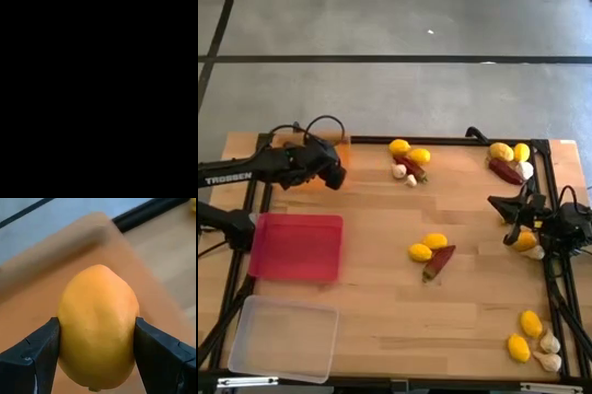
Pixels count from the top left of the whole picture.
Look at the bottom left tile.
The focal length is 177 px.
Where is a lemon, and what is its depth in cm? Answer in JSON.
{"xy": [98, 326], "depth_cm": 9.2}
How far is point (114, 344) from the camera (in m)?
0.090
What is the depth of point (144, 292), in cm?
24.5
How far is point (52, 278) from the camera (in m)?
0.274
